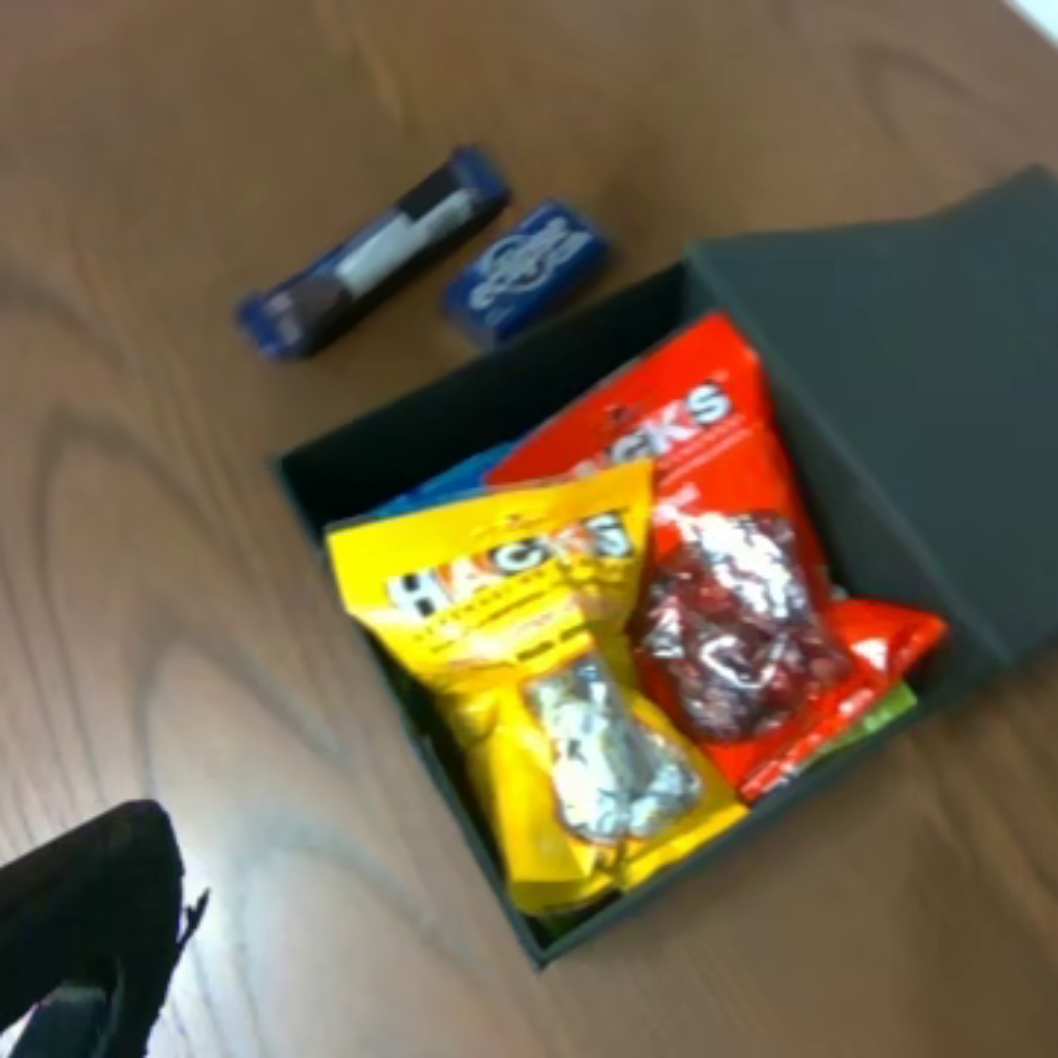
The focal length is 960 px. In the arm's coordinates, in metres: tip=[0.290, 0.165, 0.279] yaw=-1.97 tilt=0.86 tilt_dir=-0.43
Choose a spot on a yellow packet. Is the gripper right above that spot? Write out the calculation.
Yellow packet: at (495, 577)
Spot straight below the gripper: (598, 931)
Error right in the picture ≈ -0.036 m
Error up in the picture ≈ 0.109 m
Picture right, in the arm's axes = (cos(yaw), sin(yaw)) = (cos(-1.97), sin(-1.97)) = (-0.389, -0.921)
Picture up, in the arm's axes = (-sin(yaw), cos(yaw)) = (0.921, -0.389)
Move = error right * picture right + error up * picture up = -0.036 * (-0.389, -0.921) + 0.109 * (0.921, -0.389) = (0.114, -0.009) m
Target = tip + move = (0.290, 0.165) + (0.114, -0.009) = (0.404, 0.156) m
Distance to move = sqrt(0.114^2 + (-0.009)^2) = 0.114 m
Lined up (within 0.02 m)? 0.114 >= 0.02, so no
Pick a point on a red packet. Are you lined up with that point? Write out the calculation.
Red packet: at (768, 656)
Spot straight below the gripper: (598, 931)
Error right in the picture ≈ 0.060 m
Error up in the picture ≈ 0.092 m
Picture right, in the arm's axes = (cos(yaw), sin(yaw)) = (cos(-1.97), sin(-1.97)) = (-0.389, -0.921)
Picture up, in the arm's axes = (-sin(yaw), cos(yaw)) = (0.921, -0.389)
Move = error right * picture right + error up * picture up = 0.060 * (-0.389, -0.921) + 0.092 * (0.921, -0.389) = (0.061, -0.091) m
Target = tip + move = (0.290, 0.165) + (0.061, -0.091) = (0.351, 0.074) m
Distance to move = sqrt(0.061^2 + (-0.091)^2) = 0.110 m
Lined up (within 0.02 m)? 0.110 >= 0.02, so no
